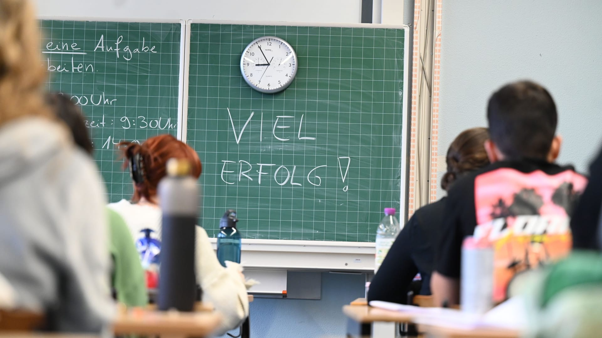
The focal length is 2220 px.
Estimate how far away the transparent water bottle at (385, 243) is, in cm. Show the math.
Endpoints: (395, 210), (374, 273)
Physical span ≈ 32.7 cm
Apparent span = sqrt((395 - 374)^2 + (273 - 210)^2) = 66 px
Depth = focal length * physical span / apparent span = 2220 * 32.7 / 66 = 1099.9 cm
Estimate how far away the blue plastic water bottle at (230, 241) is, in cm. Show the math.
Endpoints: (226, 210), (224, 266)
Physical span ≈ 27.4 cm
Apparent span = sqrt((226 - 224)^2 + (266 - 210)^2) = 56 px
Depth = focal length * physical span / apparent span = 2220 * 27.4 / 56 = 1086.2 cm
